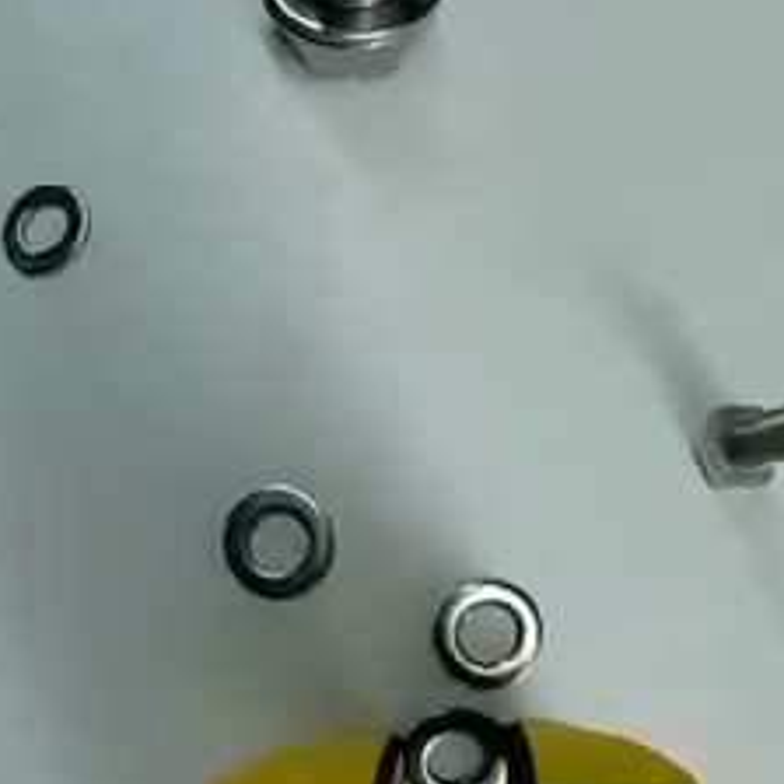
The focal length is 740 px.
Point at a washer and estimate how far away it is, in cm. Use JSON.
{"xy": [267, 505], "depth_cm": 12.7}
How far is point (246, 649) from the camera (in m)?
0.124
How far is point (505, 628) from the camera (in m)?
0.127
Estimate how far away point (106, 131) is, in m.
0.137
